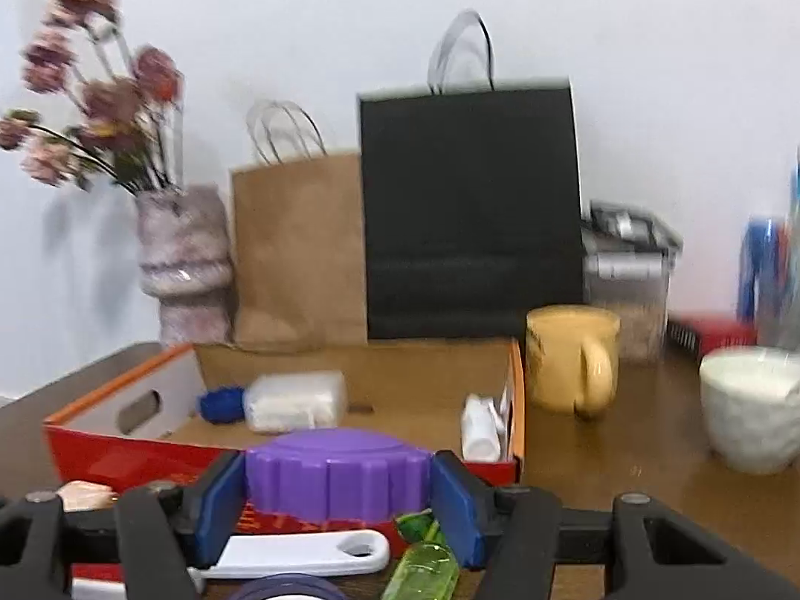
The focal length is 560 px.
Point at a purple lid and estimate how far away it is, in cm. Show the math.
Pixel: (310, 475)
Edges: (246, 475), (428, 475)
Size in pixels = 428 - 246 = 182 px
Real size ≈ 4.2 cm
Distance = focal length · real size / size in pixels = 560 · 4.2 / 182 = 12.9 cm
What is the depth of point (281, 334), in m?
0.741
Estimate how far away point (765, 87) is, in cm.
51.6
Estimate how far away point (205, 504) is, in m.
0.103
